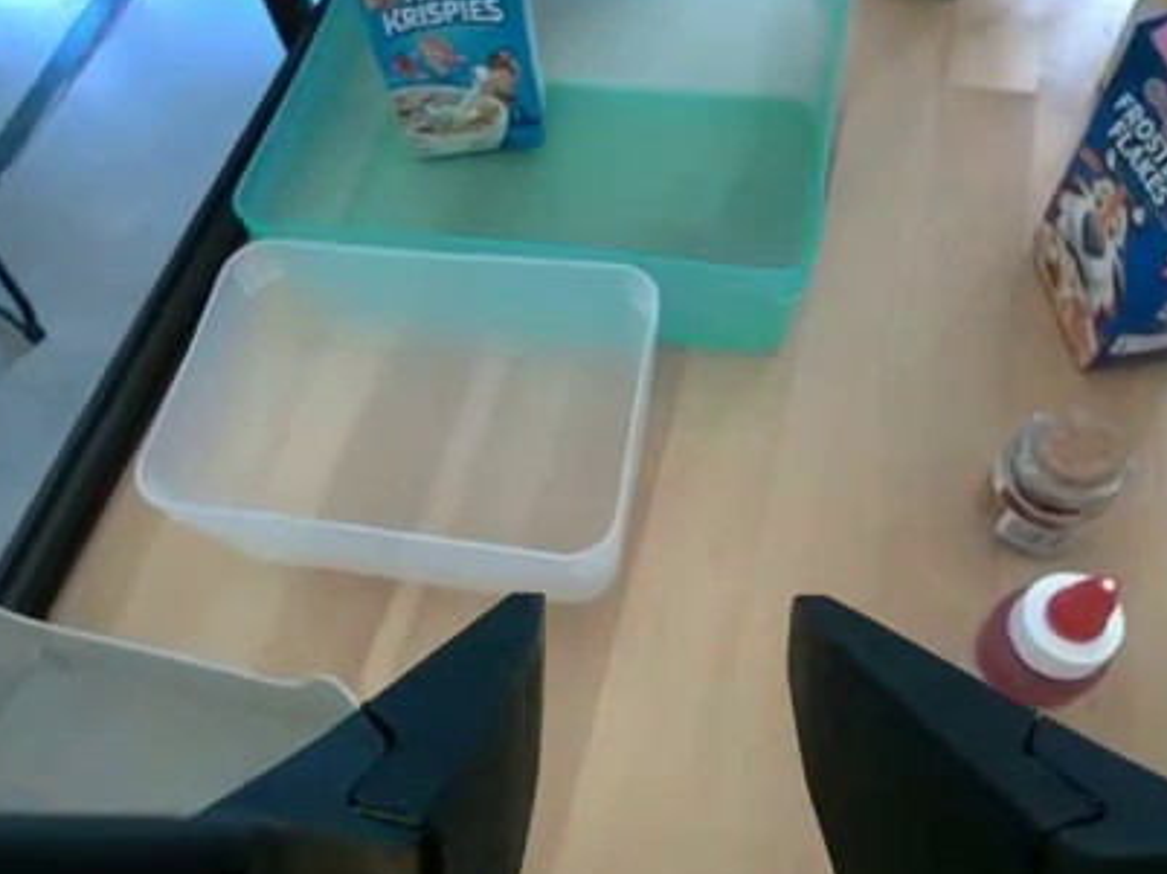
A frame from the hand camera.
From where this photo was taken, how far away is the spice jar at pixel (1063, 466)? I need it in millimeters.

Somewhere near 324 millimeters.

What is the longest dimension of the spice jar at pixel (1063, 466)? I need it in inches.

Somewhere around 2.3 inches.

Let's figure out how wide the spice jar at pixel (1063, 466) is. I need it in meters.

Close to 0.038 meters.

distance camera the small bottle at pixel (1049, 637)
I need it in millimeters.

260 millimeters.

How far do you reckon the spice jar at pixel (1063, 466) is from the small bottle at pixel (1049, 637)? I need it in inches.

About 3.5 inches, straight-line.

